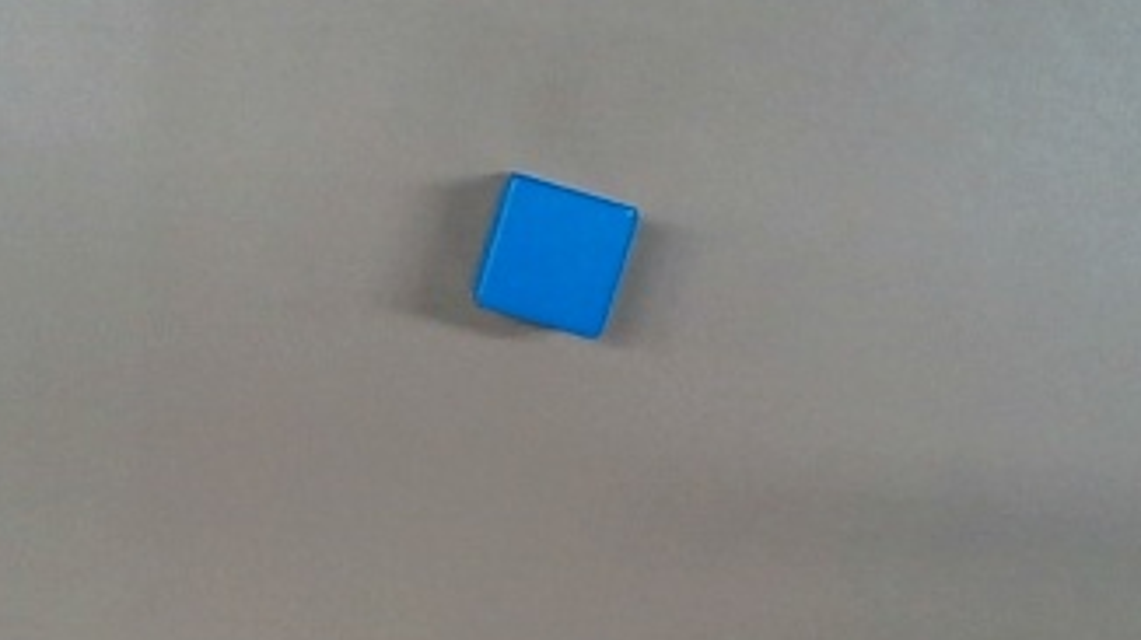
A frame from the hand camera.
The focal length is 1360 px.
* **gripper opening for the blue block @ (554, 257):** 2.0 inches
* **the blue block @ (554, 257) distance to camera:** 19.5 inches
